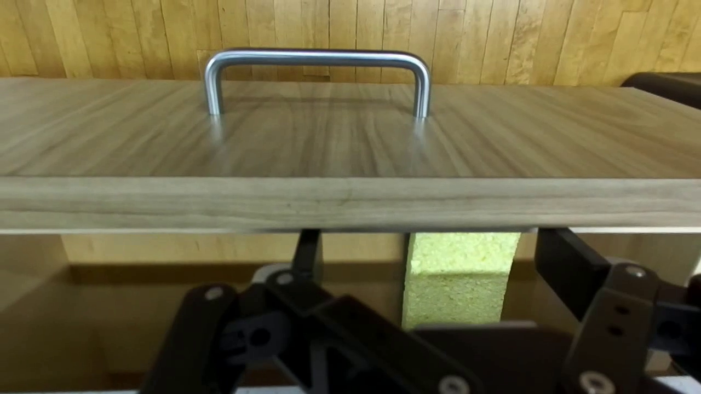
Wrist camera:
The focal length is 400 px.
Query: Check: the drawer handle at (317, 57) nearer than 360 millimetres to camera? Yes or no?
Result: yes
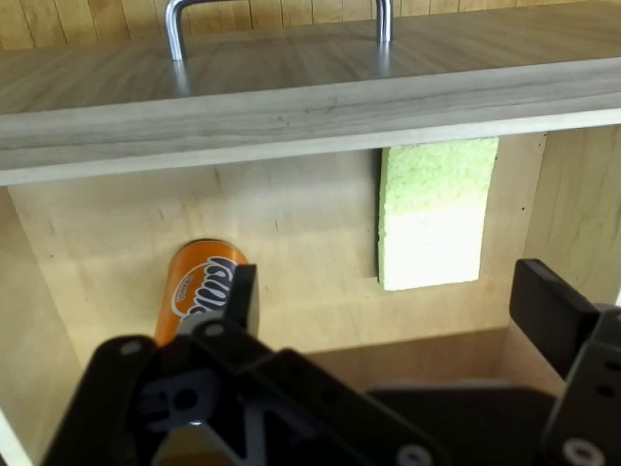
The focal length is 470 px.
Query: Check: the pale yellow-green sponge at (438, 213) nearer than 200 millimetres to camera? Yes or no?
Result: no
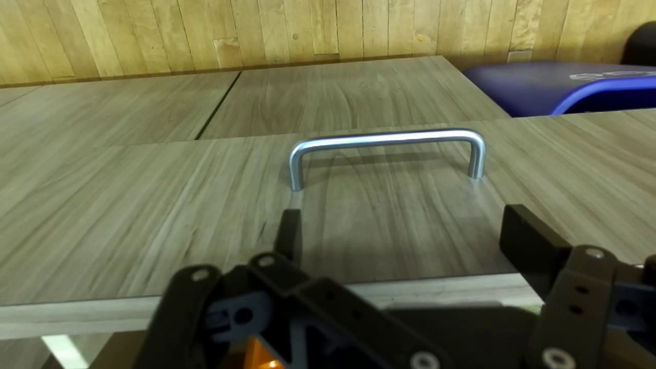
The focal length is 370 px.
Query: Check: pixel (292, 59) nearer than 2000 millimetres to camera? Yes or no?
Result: yes
